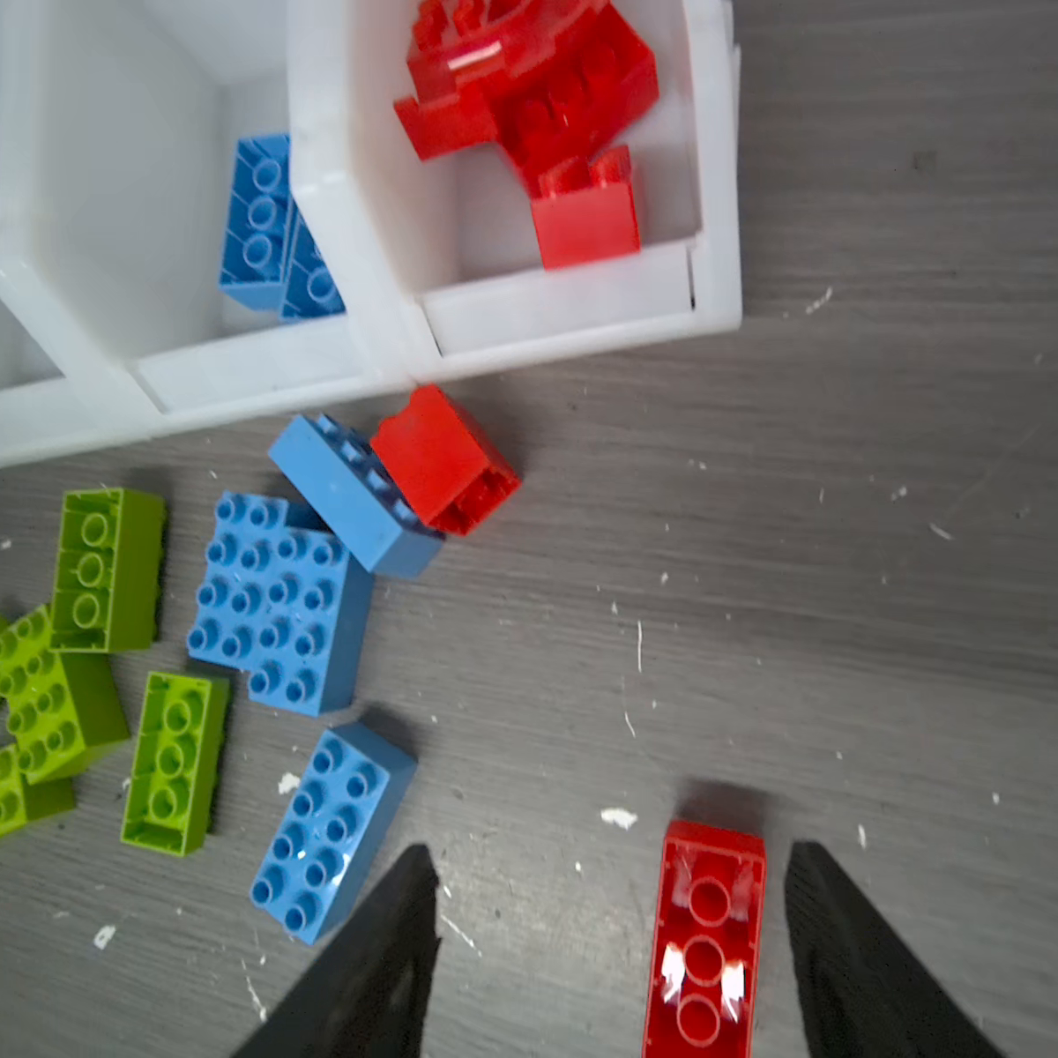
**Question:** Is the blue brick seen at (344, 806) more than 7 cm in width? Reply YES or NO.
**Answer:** NO.

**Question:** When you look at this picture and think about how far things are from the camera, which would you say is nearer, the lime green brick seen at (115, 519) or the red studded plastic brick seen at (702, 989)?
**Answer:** The red studded plastic brick.

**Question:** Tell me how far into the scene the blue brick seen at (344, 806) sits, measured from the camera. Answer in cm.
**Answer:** 21.3 cm.

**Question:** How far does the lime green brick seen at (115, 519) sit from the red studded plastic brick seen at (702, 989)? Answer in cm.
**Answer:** 28.6 cm.

